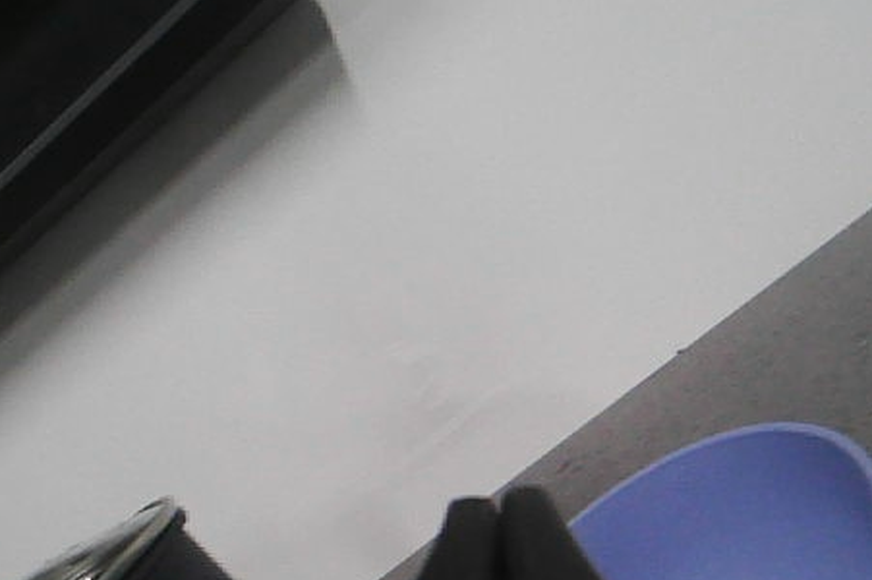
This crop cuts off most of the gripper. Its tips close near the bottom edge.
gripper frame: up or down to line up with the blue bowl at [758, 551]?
Go down.
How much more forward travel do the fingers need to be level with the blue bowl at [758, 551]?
Still 14.1 centimeters.
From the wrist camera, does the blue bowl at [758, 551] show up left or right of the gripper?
I'm going with right.
